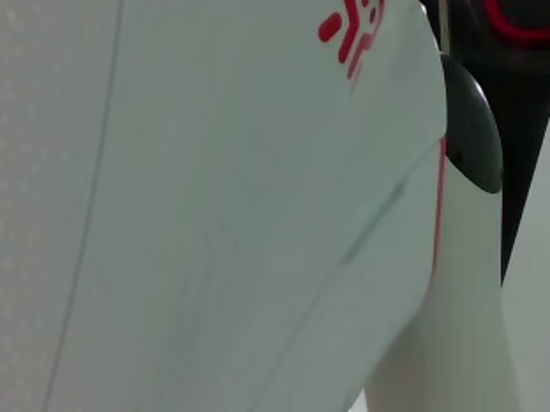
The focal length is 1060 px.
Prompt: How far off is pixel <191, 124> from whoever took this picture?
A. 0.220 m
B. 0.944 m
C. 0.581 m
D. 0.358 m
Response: A. 0.220 m

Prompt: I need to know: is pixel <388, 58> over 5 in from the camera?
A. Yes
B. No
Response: A. Yes

